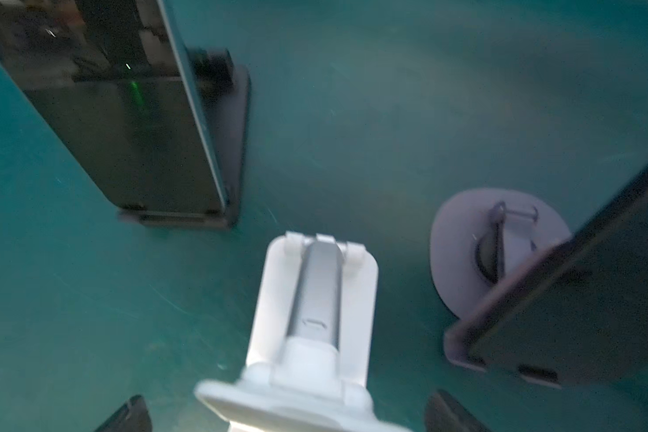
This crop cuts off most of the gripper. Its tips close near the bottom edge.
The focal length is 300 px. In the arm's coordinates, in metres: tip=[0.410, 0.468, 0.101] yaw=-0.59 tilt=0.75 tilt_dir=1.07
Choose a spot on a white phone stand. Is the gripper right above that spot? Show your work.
White phone stand: at (310, 317)
Spot straight below the gripper: (290, 374)
Offset right in the picture ≈ 0.010 m
Offset up in the picture ≈ 0.027 m
Picture right, in the arm's axes = (cos(yaw), sin(yaw)) = (cos(-0.59), sin(-0.59)) = (0.831, -0.556)
Picture up, in the arm's axes = (-sin(yaw), cos(yaw)) = (0.556, 0.831)
Move = offset right × picture right + offset up × picture up = 0.010 × (0.831, -0.556) + 0.027 × (0.556, 0.831) = (0.023, 0.017) m
Target = tip + move = (0.410, 0.468) + (0.023, 0.017) = (0.433, 0.485) m
Length of the move = √(0.023² + 0.017²) = 0.029 m
Lined up (within 0.02 m)? 0.029 ≥ 0.02, so no
